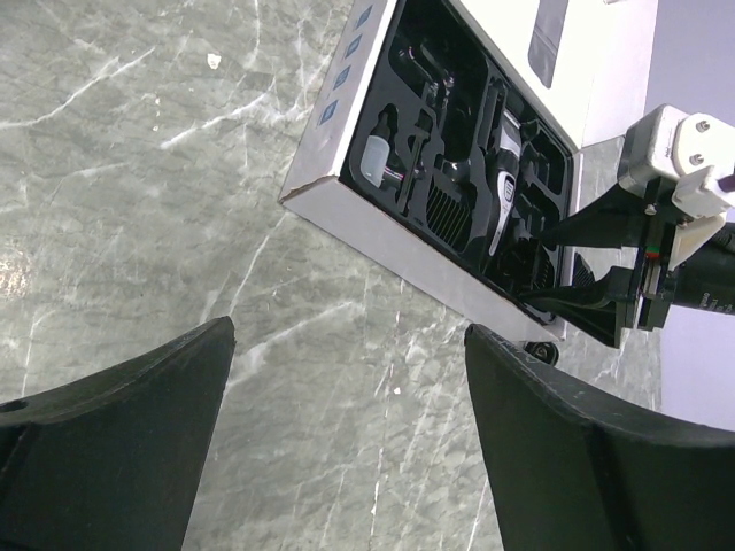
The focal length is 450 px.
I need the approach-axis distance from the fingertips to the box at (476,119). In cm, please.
25.1
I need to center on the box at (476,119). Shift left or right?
right
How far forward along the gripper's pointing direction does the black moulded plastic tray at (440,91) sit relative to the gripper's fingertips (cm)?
28.5
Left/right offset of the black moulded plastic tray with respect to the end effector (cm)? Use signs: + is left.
-6.6
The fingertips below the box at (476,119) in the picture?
yes
